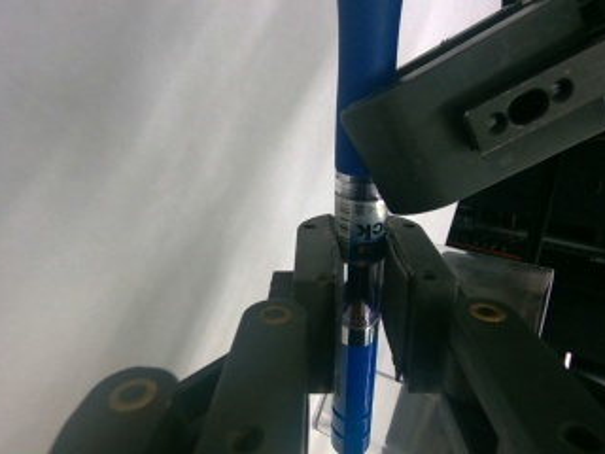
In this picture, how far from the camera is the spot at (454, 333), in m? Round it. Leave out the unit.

0.07

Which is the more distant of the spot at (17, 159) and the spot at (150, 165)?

spot at (150, 165)

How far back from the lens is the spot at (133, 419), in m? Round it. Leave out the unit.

0.05

